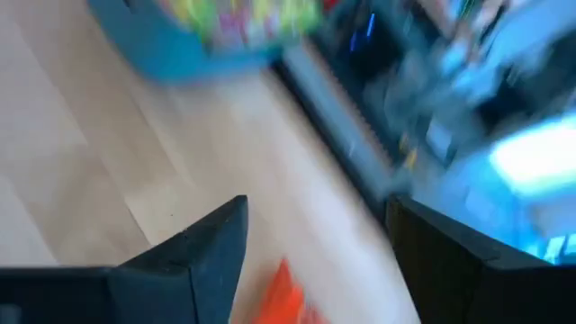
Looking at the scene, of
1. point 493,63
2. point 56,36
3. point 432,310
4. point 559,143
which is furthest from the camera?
point 559,143

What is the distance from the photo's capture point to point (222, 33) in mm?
259

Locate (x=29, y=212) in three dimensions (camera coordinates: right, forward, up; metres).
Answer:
(-0.150, 0.169, -0.029)

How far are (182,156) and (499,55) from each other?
5.552ft

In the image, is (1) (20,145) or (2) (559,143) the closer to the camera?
(1) (20,145)

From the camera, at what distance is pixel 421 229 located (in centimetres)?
8.2

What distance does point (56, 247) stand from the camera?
0.170 meters

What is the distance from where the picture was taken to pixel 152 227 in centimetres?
20.8

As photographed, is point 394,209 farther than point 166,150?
No

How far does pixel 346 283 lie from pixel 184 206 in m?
0.181

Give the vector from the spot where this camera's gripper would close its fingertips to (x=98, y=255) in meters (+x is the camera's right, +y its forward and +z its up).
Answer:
(-0.128, 0.072, -0.039)

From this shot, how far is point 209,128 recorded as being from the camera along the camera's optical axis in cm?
28.2

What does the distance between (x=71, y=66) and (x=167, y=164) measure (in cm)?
10.4

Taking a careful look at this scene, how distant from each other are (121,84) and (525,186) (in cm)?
245.2

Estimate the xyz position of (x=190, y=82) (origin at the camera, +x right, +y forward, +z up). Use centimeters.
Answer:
(-9.7, 29.4, 8.0)

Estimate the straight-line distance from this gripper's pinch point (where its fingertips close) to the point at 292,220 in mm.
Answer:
188

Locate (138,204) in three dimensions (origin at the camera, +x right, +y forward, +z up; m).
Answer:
(-0.107, 0.209, -0.030)

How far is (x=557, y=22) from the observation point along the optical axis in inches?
51.30

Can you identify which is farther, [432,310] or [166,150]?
[166,150]

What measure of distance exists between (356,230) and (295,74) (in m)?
0.233

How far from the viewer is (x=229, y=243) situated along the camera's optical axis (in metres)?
0.079

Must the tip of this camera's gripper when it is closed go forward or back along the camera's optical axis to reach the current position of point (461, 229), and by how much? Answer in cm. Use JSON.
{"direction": "back", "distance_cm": 3.4}

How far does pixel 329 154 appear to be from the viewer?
38.7 cm

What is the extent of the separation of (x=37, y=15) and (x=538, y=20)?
5.809ft

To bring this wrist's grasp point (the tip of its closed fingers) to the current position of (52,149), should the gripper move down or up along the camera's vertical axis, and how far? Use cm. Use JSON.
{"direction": "up", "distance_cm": 2.7}

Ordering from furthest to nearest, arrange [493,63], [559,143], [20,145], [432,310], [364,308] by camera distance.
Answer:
[559,143], [493,63], [364,308], [20,145], [432,310]

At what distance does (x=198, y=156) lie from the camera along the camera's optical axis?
260mm
